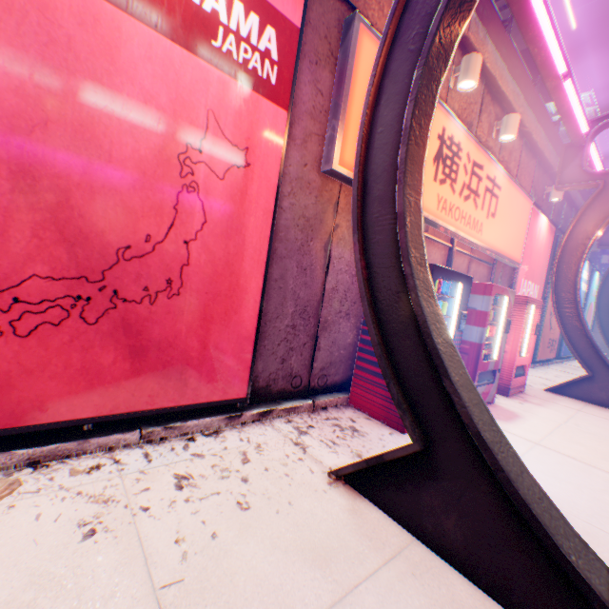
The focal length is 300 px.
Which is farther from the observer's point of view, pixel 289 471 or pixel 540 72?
pixel 540 72

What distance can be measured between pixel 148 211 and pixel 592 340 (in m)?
8.68

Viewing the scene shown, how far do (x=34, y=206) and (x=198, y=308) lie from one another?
1.30 meters

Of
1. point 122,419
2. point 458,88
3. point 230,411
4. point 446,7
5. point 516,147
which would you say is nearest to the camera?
point 446,7

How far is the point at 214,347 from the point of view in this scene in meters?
2.92

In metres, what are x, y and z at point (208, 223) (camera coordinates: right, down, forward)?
(-0.85, -0.72, 2.71)

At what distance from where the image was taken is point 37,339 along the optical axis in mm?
2084

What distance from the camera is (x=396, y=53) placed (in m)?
2.49

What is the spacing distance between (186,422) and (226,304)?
118 cm

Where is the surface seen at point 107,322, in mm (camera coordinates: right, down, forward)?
(-1510, 135, 2328)

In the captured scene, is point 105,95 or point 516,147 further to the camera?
point 516,147

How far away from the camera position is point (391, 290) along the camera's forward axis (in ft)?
7.68

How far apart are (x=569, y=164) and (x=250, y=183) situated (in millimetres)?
8287

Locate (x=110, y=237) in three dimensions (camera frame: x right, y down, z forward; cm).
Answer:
(-144, -50, 227)

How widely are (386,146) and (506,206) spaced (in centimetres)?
560

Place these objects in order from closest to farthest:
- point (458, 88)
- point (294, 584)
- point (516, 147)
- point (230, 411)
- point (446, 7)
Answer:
point (294, 584) → point (446, 7) → point (230, 411) → point (458, 88) → point (516, 147)

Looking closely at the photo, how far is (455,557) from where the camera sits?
6.07 feet

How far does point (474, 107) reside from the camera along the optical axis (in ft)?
18.4

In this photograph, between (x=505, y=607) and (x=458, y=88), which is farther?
(x=458, y=88)

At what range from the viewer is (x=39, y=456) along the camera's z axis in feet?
7.16

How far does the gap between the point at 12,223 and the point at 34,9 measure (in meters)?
1.30

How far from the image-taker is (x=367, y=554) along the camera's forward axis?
1.86 metres

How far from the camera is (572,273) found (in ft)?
22.9
